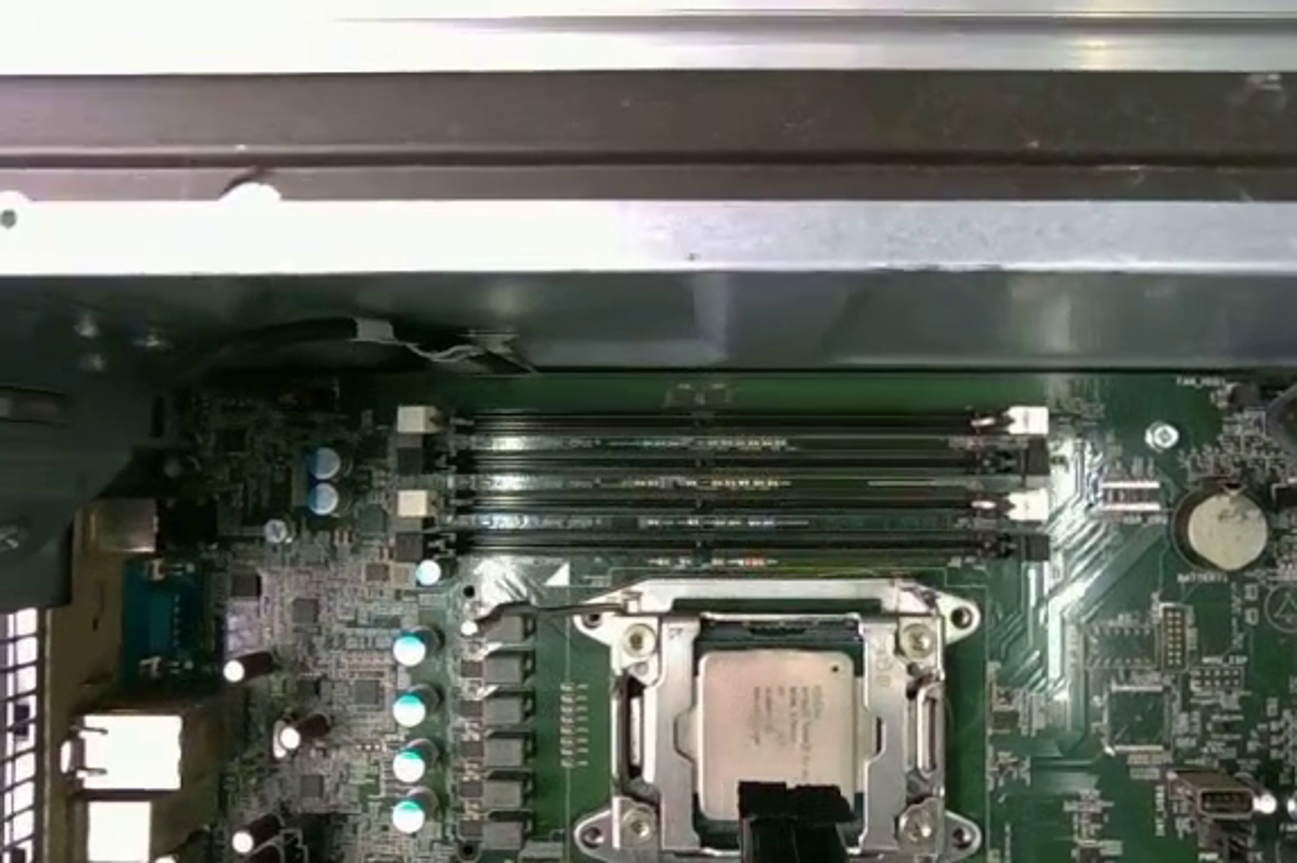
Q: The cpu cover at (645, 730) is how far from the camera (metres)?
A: 0.222 metres.
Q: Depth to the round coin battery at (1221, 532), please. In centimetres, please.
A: 22.3 centimetres.
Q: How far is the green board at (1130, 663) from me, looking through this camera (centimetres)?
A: 22.8 centimetres.
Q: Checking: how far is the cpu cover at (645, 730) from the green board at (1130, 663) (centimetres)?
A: 12.5 centimetres.
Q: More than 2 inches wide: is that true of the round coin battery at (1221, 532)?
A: No.
